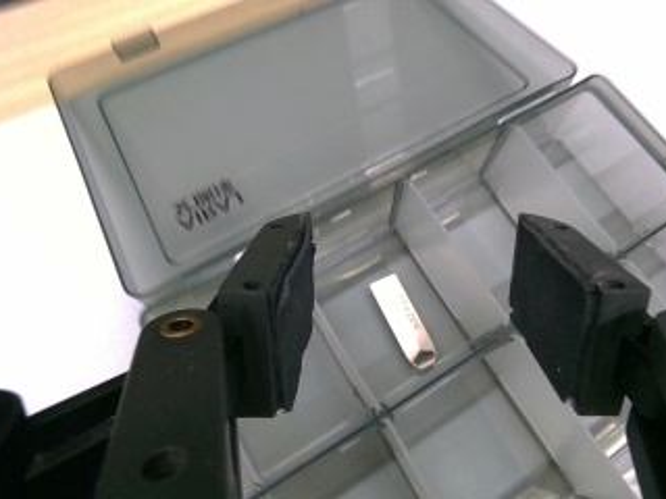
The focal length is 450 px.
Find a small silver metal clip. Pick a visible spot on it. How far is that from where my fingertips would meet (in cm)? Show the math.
Where the fingertips would meet: pixel (425, 257), depth ≈ 11.2 cm
Small silver metal clip: pixel (402, 321), depth ≈ 17.9 cm
Forward = object depth - fingertip depth = 17.9 - 11.2 = 6.7 cm
Right of the fingertips ≈ -0.3 cm
Down from the fingertips ≈ 2.6 cm
Straight-line distance = sqrt(forward^2 + right^2 + down^2) = sqrt(6.7^2 + (-0.3)^2 + 2.6^2) = 7.2 cm
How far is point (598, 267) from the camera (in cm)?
8.1
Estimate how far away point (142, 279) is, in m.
0.154
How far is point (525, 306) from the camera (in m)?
0.102
